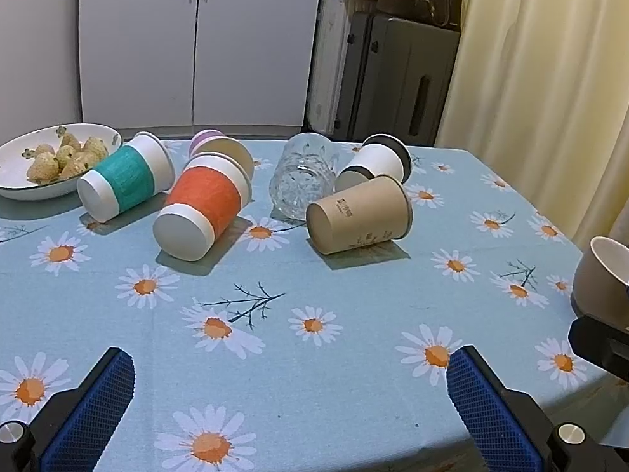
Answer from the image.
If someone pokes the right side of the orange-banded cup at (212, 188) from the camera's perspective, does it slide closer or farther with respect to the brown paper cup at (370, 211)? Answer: farther
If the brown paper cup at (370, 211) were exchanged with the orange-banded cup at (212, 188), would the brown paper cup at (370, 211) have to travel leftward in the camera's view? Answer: yes
